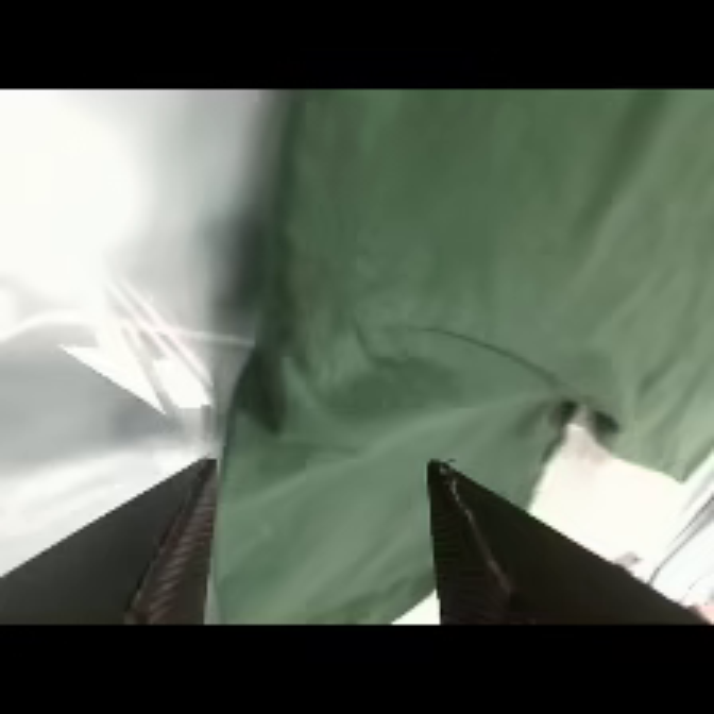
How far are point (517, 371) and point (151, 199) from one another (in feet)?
0.599

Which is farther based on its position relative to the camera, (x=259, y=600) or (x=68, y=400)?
(x=259, y=600)

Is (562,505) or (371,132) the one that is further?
(562,505)

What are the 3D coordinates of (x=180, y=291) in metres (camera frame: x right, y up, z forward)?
(-0.029, 0.015, 0.144)

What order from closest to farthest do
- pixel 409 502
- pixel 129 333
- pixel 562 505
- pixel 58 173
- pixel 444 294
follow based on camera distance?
1. pixel 58 173
2. pixel 129 333
3. pixel 444 294
4. pixel 409 502
5. pixel 562 505

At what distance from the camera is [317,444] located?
208 millimetres

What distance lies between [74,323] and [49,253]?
0.61 inches

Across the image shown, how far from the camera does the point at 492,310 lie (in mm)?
236

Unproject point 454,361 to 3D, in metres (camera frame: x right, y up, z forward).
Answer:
(0.038, 0.003, 0.241)

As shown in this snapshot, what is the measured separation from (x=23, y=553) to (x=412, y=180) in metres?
0.117

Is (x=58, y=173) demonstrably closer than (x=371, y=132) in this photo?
Yes

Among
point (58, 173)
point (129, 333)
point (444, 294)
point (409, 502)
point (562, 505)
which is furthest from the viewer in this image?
point (562, 505)

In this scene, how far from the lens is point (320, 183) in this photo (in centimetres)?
15.2

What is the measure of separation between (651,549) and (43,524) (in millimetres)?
777

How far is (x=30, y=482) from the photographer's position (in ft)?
0.490

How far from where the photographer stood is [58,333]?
0.131m

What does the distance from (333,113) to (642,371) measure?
0.954 ft

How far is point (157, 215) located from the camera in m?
0.129

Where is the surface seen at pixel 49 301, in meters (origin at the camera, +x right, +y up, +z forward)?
(-0.047, 0.011, 0.126)

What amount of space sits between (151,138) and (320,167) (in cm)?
3.9

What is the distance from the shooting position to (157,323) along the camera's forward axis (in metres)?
0.145

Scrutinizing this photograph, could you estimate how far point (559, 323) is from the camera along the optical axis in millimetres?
277

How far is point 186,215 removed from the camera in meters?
0.134
